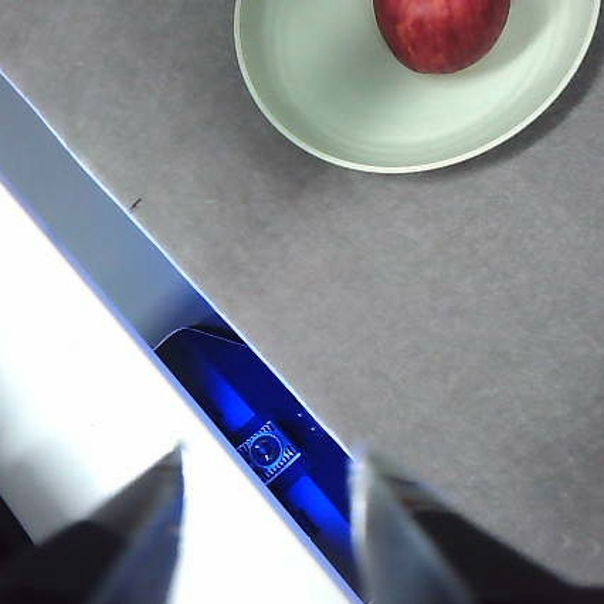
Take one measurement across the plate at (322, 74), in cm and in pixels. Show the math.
Actual size ~ 17.3 cm
Edges: (247, 86), (565, 86)
Size in the image = 565 - 247 = 318 px
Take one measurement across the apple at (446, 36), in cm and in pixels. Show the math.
Actual size ~ 5.8 cm
Edges: (384, 36), (498, 36)
Size in the image = 498 - 384 = 114 px
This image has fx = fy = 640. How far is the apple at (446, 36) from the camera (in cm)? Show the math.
Distance = focal length * actual size / size in the image = 640 * 5.8 / 114 = 32.6 cm
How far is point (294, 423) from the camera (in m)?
0.991
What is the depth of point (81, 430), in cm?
39.4
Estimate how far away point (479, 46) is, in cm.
33.0
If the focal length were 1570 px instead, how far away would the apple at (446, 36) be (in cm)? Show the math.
Distance = focal length * actual size / size in the image = 1570 * 5.8 / 114 = 79.9 cm
